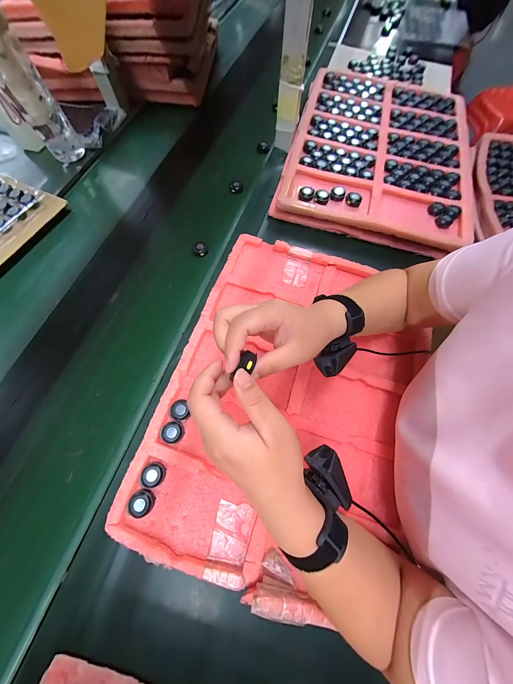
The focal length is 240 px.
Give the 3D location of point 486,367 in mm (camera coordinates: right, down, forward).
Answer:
(219, 24, 226)

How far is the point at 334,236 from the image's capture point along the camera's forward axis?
1.633 ft

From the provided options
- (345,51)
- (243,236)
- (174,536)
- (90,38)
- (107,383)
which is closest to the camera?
(90,38)

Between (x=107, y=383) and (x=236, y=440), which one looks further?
(x=107, y=383)

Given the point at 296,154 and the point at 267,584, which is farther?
the point at 296,154

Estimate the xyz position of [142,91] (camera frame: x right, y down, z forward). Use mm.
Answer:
(-306, -672, 637)

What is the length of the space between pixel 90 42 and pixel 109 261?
562 mm

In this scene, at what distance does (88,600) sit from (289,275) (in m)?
0.522

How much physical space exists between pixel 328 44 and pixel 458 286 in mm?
1156

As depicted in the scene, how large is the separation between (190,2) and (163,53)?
0.354 feet

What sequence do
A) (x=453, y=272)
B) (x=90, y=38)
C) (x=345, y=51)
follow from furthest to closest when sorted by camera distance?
1. (x=345, y=51)
2. (x=453, y=272)
3. (x=90, y=38)

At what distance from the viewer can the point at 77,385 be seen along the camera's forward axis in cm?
37.8

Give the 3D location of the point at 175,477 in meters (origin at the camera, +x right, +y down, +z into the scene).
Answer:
(-0.108, 0.181, 0.317)

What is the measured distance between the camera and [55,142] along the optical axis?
54.4cm

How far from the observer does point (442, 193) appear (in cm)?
49.3

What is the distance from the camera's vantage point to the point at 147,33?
0.543 meters

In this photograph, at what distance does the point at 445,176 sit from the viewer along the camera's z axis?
19.97 inches

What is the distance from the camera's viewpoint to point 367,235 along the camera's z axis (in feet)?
1.580

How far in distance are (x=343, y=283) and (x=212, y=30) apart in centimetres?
94.3

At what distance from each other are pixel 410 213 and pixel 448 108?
1.325ft

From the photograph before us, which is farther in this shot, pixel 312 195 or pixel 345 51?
pixel 345 51

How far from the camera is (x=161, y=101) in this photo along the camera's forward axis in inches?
26.07

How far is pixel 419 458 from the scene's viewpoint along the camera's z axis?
0.258 metres
